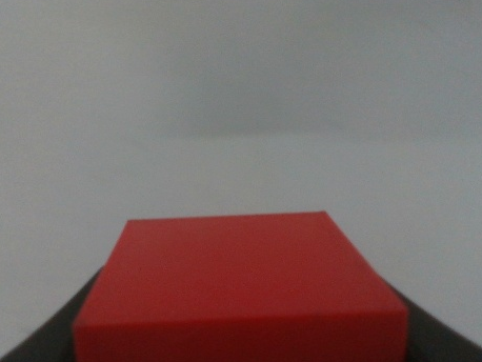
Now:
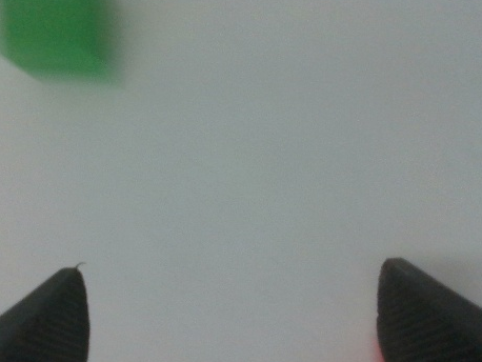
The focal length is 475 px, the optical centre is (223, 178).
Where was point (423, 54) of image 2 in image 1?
out of view
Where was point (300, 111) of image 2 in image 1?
out of view
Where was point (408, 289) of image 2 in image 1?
on the gripper
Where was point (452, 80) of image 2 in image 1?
out of view
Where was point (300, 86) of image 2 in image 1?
out of view
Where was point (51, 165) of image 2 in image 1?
out of view
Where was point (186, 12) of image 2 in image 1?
out of view
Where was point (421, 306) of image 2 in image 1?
on the gripper
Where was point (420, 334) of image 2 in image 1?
on the gripper
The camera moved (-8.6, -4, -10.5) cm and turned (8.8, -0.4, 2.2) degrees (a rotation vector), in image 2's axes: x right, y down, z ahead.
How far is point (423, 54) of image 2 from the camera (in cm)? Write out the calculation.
In image 1: out of view, so can't triangulate
Estimated depth ~ 30.8 cm
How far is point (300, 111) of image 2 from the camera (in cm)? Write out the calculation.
In image 1: out of view, so can't triangulate
Estimated depth ~ 30.1 cm
